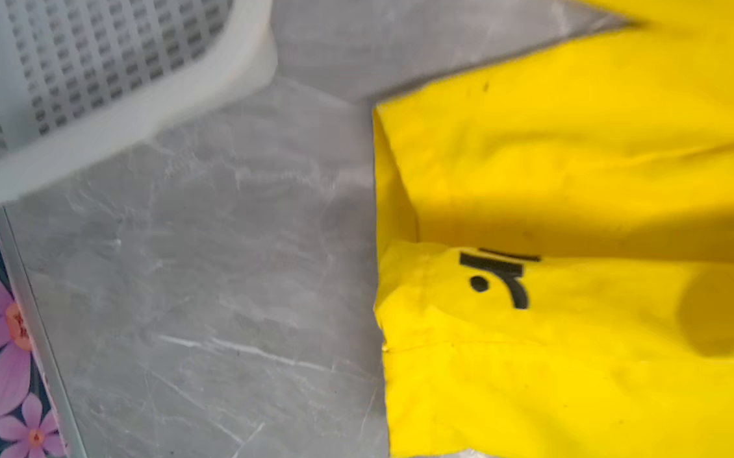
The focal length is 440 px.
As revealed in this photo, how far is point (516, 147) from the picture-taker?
226 millimetres

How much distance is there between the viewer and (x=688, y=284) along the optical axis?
176mm

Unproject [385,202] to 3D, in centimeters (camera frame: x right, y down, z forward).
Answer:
(0.9, -1.2, 22.9)

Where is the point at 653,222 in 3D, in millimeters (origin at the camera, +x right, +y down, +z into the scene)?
(142, -2, 219)

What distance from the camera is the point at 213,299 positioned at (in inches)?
10.93

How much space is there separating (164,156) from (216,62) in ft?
0.484

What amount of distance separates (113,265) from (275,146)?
0.141m

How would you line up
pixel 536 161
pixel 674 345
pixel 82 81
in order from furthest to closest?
1. pixel 82 81
2. pixel 536 161
3. pixel 674 345

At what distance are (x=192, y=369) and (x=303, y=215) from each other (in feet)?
0.405

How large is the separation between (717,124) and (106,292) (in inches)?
14.36

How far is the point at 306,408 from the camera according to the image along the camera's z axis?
0.867 ft

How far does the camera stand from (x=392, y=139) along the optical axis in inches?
9.11

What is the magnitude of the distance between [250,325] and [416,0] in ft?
0.668

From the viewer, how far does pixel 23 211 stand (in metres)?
0.310

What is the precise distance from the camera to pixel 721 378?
16.6 cm

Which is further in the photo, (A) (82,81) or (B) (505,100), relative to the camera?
(A) (82,81)

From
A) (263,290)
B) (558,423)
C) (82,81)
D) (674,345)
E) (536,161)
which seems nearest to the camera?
(674,345)

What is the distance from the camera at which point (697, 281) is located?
6.97 inches

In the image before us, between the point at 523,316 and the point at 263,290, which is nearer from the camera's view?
the point at 523,316

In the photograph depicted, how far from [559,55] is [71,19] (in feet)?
1.012

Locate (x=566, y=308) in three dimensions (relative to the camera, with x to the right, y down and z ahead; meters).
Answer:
(0.076, 0.029, 0.168)

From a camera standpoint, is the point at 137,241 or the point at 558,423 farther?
the point at 137,241

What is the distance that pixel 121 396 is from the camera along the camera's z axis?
11.61 inches
